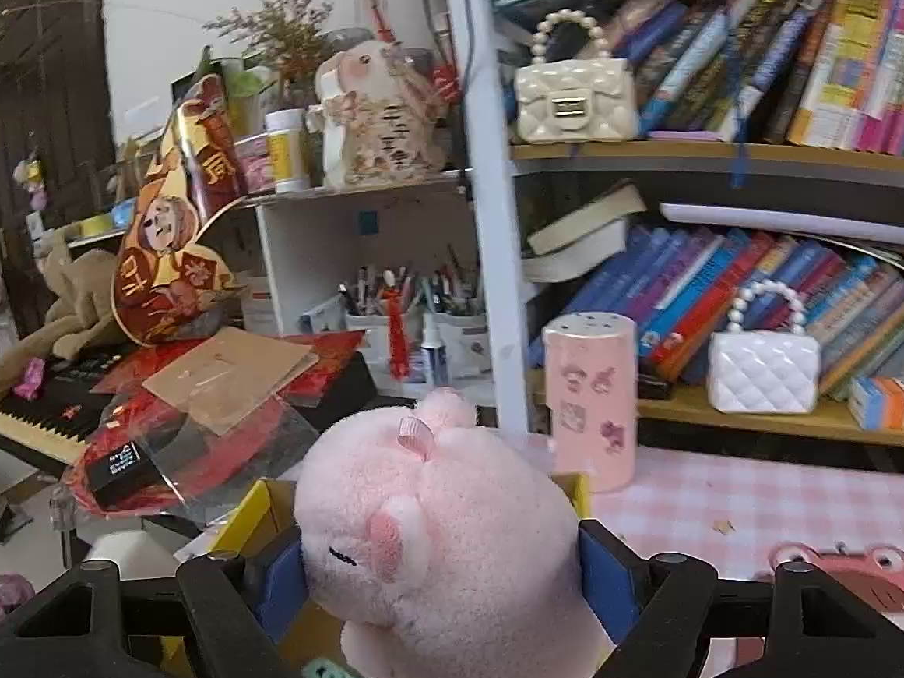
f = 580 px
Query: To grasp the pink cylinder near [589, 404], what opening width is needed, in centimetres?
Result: 8.6 cm
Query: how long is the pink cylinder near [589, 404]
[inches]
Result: 6.9 in
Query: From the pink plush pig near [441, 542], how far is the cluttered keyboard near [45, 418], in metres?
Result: 1.048 m
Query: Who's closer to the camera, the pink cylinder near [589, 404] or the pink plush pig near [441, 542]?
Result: the pink plush pig
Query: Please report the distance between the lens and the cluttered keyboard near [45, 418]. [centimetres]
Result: 87.0 cm
